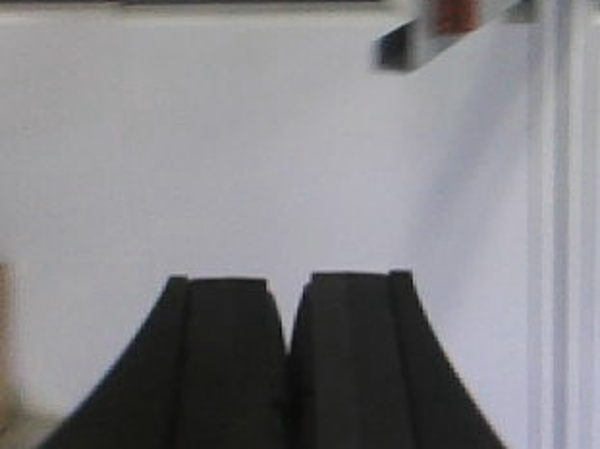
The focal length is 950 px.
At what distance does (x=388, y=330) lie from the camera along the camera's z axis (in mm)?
105

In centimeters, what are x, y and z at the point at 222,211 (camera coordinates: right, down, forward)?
(-8.1, -1.4, 100.1)

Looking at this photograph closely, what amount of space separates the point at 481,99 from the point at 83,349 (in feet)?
1.904

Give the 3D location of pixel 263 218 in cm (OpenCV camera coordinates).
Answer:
(-3.8, -0.6, 98.5)

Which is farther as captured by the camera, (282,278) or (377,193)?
(282,278)

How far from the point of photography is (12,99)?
1.051 metres

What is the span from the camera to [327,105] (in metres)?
0.907

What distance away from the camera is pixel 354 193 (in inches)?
36.72

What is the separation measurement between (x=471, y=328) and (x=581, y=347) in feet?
0.332

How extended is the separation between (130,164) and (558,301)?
18.05 inches

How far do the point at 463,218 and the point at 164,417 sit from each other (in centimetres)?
82.4

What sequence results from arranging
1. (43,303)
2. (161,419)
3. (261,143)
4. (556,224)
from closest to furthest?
1. (161,419)
2. (556,224)
3. (261,143)
4. (43,303)

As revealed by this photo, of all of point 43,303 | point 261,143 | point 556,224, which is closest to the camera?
point 556,224

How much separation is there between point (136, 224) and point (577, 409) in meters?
0.488

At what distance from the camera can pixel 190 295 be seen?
11.2 cm

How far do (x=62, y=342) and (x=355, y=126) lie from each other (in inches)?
19.07

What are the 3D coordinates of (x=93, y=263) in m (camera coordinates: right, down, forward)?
(-0.235, 0.043, 1.097)

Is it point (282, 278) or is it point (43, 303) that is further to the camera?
point (43, 303)

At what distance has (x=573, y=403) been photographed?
0.931m

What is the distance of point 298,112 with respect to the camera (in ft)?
3.026

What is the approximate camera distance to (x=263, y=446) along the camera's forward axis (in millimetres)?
88

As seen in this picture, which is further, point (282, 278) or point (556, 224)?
point (282, 278)

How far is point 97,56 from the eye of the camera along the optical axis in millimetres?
987
